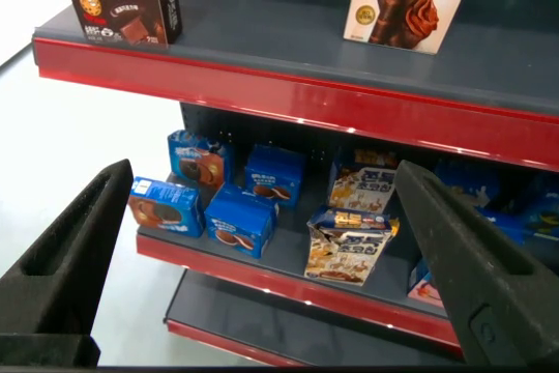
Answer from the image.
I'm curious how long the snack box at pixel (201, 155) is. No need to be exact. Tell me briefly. Around 14 centimetres long.
